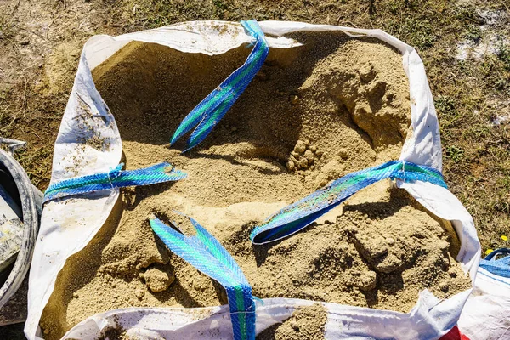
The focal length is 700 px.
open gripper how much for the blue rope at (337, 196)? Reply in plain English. A gripper closing on the blue rope at (337, 196) needs an opening of about 0.04 m.
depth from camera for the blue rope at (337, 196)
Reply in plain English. From the look of it, the blue rope at (337, 196) is 1.41 m from the camera.
